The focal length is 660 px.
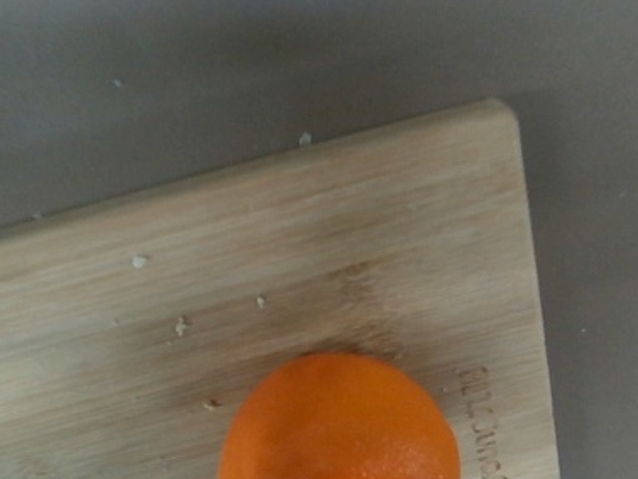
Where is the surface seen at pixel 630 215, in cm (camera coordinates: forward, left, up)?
(21.7, -10.5, 0.8)

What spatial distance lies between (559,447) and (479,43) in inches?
6.39

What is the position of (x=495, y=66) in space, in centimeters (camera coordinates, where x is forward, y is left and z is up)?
(19.6, -5.2, 5.1)

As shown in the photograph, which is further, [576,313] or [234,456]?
[576,313]

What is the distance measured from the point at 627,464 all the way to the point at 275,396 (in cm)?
16.8

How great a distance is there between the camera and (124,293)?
0.661ft

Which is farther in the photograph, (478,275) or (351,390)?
(478,275)

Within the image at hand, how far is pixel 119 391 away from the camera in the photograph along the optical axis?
0.214 meters

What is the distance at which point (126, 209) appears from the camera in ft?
0.641

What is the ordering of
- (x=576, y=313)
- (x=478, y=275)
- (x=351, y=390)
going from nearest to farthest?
(x=351, y=390) → (x=478, y=275) → (x=576, y=313)

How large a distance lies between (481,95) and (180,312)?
4.45 inches

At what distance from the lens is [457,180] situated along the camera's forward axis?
194mm

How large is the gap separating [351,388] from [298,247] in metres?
0.045

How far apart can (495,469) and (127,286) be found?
0.490ft

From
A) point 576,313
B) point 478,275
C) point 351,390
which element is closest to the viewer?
point 351,390

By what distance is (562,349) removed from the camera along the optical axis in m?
0.237

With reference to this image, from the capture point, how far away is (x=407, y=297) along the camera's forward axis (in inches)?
8.19

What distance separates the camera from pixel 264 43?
0.189m

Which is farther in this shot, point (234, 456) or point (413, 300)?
point (413, 300)

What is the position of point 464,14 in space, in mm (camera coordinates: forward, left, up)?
(190, -41, 63)

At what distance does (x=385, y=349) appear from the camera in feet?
0.704

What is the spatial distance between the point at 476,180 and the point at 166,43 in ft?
0.314

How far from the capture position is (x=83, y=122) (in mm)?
194
